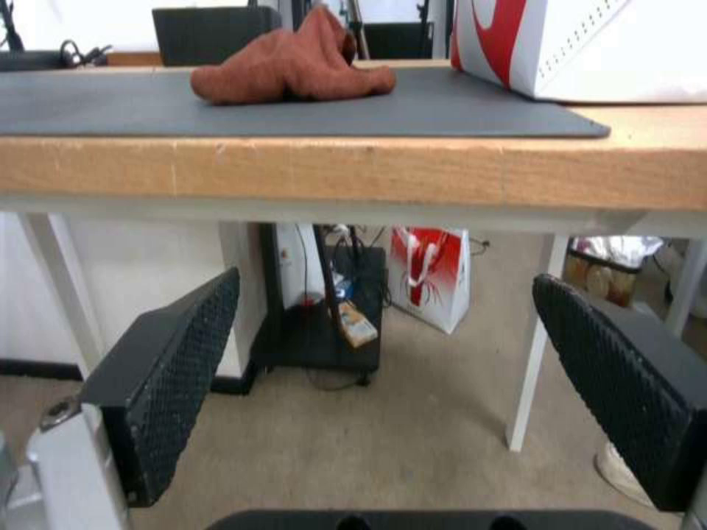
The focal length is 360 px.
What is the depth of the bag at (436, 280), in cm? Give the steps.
Real span ≈ 33.3 cm
Edges: (388, 278), (470, 282)
Span in pixels = √((470 − 388)² + (282 − 278)²) = 82 px
Distance from the camera = focal length × real span / span in pixels = 360 × 33.3 / 82 = 146.2 cm
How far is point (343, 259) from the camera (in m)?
1.67
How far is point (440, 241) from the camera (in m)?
1.34
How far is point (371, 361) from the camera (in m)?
1.17
